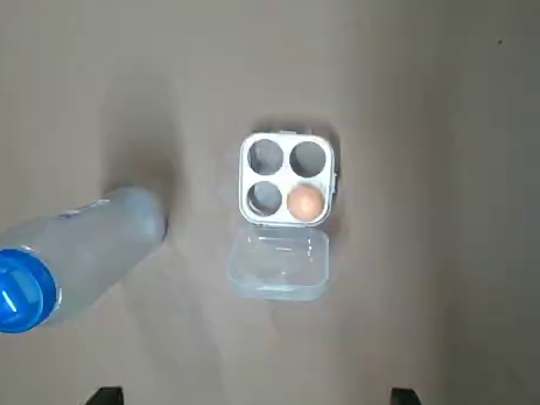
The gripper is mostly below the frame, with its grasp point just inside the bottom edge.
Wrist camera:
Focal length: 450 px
<question>Compute the distance between the fingertips and the brown egg. Measure in millimetres. Number only.</question>
<answer>357</answer>
